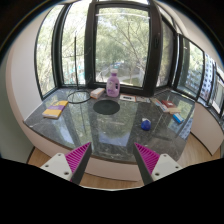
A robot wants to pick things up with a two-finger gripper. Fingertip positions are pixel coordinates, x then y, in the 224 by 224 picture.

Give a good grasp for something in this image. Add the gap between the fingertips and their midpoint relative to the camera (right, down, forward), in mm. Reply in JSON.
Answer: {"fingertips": [[139, 123], [151, 125]], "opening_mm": 84, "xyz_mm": [223, 87, 551]}

